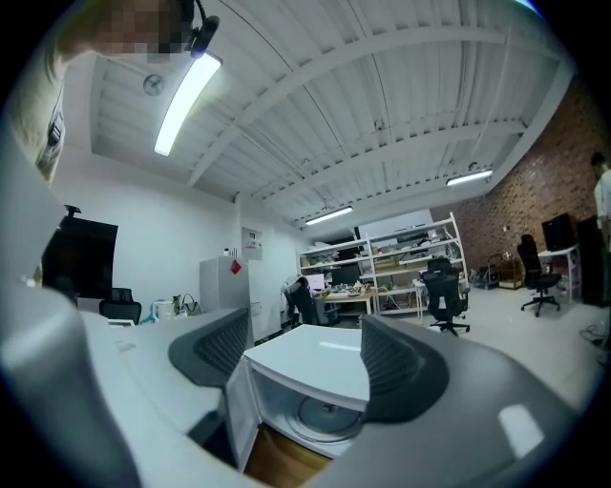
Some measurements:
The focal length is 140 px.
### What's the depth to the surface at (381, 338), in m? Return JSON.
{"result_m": 0.06}

